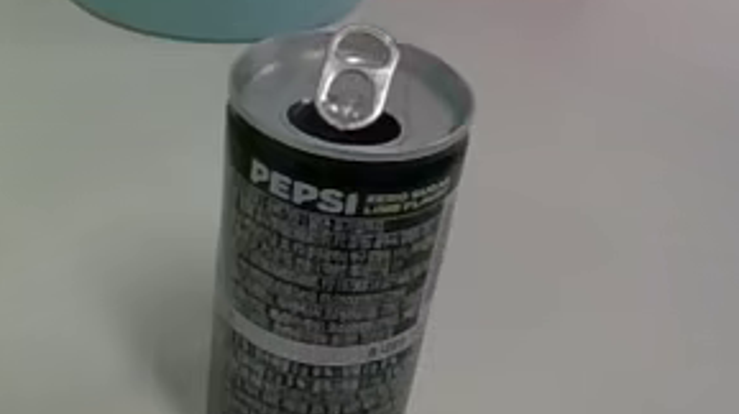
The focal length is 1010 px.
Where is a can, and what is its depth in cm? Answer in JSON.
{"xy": [338, 192], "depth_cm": 19.8}
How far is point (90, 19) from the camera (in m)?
0.462
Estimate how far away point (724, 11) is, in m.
0.520
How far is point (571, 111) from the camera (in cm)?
41.9
